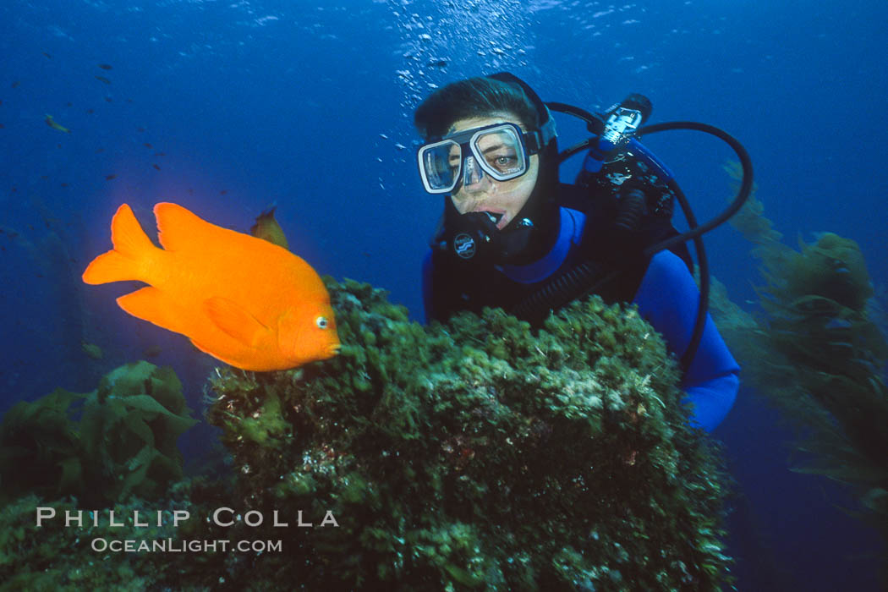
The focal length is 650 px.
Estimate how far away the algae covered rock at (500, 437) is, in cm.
47.6
